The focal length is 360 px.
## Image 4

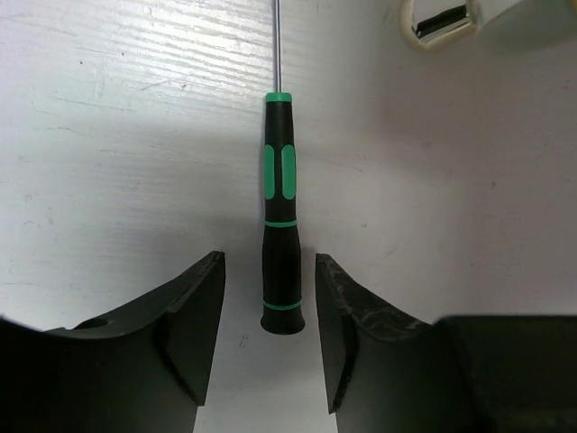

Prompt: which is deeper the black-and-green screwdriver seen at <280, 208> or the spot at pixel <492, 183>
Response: spot at pixel <492, 183>

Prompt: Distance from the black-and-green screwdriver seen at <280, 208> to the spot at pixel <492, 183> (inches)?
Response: 4.1

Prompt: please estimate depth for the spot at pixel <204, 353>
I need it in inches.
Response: 4.6

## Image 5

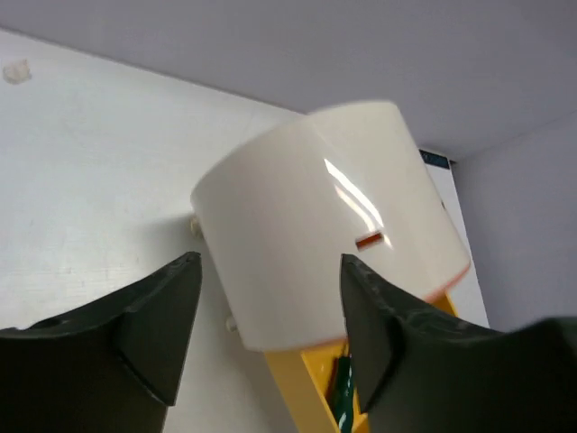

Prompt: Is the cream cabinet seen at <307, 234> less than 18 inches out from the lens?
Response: Yep

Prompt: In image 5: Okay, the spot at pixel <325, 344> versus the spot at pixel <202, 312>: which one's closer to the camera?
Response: spot at pixel <325, 344>

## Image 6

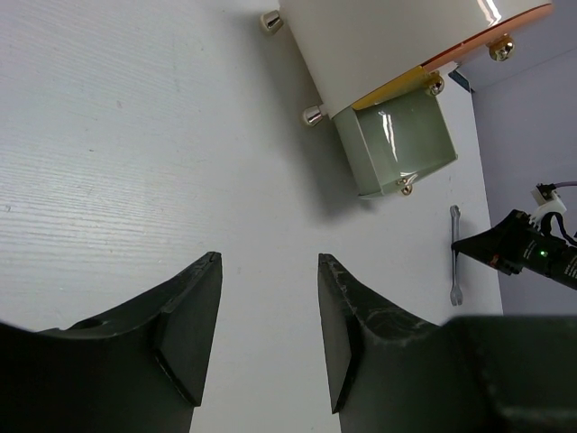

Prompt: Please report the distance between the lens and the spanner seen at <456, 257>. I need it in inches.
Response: 25.4

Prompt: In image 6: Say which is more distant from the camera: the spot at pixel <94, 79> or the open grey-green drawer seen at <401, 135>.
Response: open grey-green drawer seen at <401, 135>

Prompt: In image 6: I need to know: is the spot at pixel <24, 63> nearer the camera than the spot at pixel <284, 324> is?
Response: Yep

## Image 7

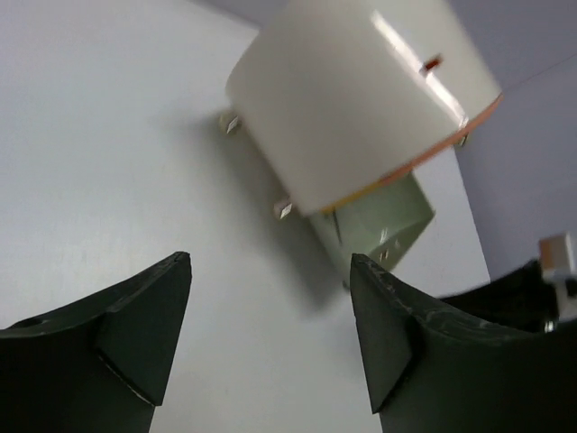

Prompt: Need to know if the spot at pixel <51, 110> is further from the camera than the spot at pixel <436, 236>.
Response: Nope

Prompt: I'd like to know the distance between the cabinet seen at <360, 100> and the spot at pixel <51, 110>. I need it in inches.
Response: 11.3

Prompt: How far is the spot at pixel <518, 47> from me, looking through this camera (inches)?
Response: 26.1

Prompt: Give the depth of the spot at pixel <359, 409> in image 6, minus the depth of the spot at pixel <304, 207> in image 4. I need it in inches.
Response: -3.2

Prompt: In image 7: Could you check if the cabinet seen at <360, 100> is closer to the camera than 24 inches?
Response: Yep

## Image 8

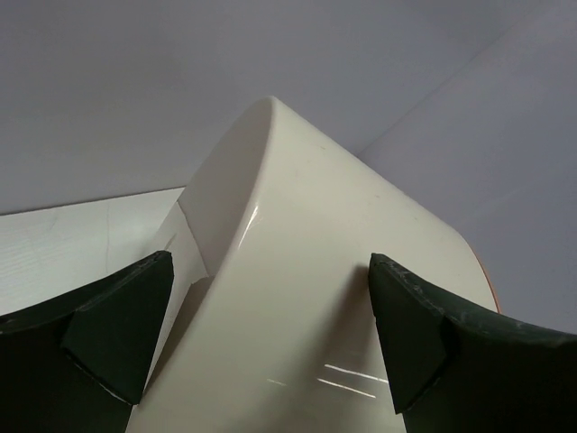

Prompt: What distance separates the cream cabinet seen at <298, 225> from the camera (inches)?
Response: 5.1

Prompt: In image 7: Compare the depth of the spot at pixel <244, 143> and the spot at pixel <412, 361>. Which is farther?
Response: spot at pixel <244, 143>

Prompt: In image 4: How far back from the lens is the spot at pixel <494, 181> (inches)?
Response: 6.5

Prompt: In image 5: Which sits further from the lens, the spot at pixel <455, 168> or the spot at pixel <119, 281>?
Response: spot at pixel <455, 168>

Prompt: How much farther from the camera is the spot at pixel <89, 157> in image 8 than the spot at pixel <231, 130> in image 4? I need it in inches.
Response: 6.4

